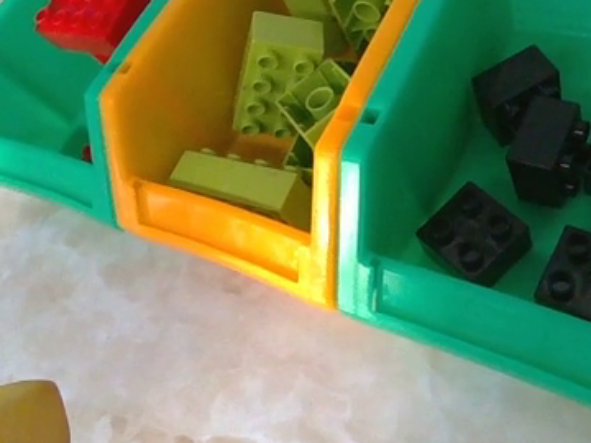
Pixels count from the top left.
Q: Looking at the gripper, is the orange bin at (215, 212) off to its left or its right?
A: Left.
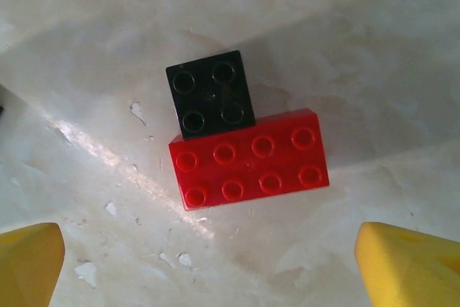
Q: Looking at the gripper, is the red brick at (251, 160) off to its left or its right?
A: Right.
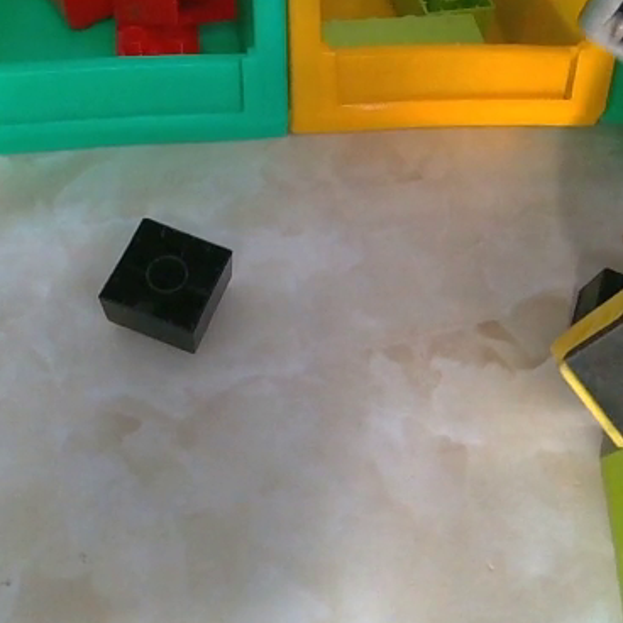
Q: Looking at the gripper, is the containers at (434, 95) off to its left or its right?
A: Right.
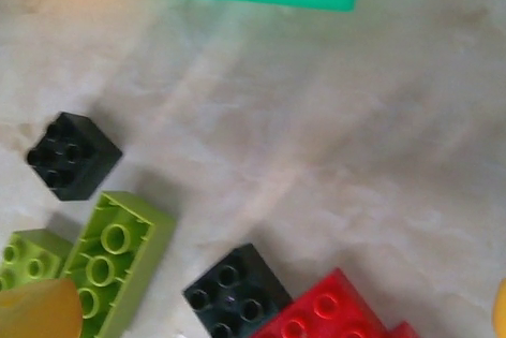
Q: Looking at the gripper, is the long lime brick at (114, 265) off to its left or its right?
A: Left.
